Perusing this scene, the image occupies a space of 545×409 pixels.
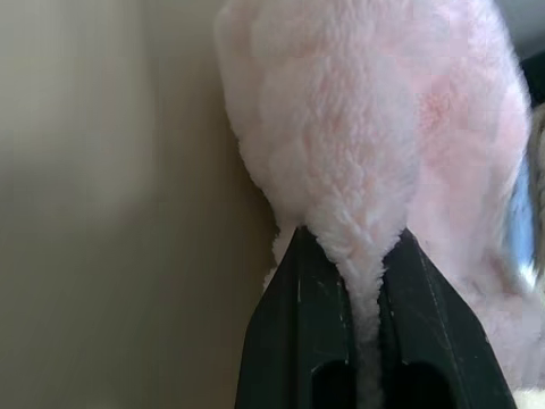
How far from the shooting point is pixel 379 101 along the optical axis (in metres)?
0.07

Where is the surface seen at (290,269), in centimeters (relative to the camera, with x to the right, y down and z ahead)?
(0.3, 1.0, 6.8)

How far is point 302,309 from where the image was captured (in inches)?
2.47

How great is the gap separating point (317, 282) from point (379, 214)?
14 millimetres

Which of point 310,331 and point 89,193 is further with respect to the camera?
point 89,193

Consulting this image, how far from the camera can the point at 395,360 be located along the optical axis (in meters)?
0.06

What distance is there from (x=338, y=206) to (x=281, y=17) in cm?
3.8

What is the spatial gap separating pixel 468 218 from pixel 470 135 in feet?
0.07

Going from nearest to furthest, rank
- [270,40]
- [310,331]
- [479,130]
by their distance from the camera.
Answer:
[310,331] < [270,40] < [479,130]

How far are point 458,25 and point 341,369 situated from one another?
74 mm

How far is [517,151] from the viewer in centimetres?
11.8

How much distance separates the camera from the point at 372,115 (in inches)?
2.81

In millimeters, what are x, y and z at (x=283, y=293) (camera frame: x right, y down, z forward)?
(2, 13, 66)

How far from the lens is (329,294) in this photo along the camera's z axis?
0.06 m

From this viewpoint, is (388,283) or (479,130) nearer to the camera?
(388,283)

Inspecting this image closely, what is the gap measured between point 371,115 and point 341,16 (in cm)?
2.2

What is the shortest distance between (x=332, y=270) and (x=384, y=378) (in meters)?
0.02

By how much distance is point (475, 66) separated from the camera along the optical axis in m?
0.10

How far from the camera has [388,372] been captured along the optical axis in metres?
0.06

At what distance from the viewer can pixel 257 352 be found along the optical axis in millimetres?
62

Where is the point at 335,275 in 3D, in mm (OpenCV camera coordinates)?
(9, 10, 66)

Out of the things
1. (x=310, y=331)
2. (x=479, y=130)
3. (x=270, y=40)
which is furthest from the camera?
(x=479, y=130)
